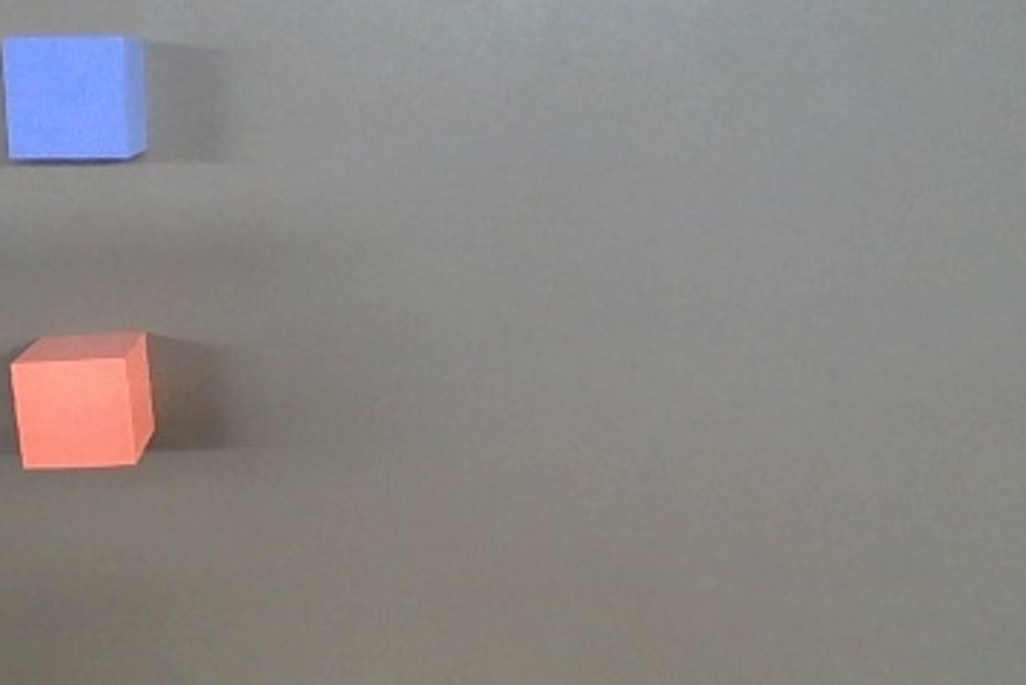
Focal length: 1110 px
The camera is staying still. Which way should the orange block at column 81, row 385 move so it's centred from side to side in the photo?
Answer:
right
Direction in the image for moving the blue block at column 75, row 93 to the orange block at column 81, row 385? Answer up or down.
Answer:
down
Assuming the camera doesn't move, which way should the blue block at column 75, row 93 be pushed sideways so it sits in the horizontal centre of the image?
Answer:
right
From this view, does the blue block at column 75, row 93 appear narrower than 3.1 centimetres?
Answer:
no
